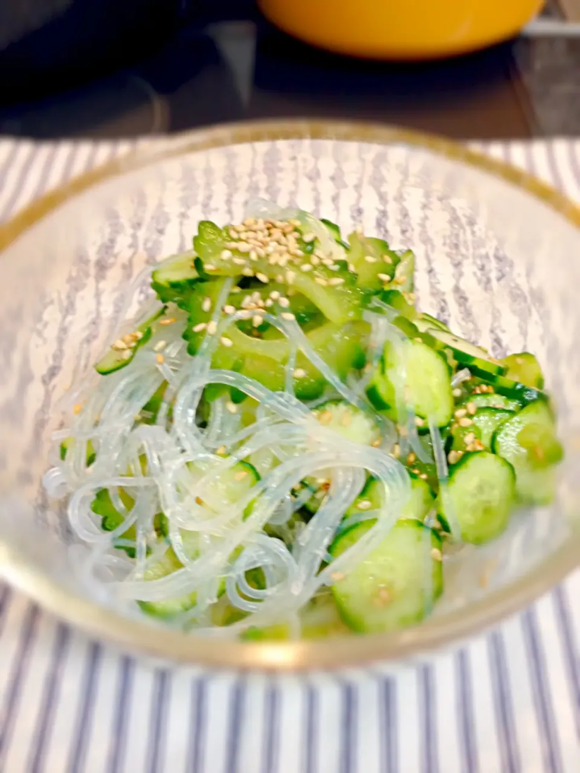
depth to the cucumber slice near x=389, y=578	26.1 cm
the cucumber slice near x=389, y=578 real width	3.0 cm
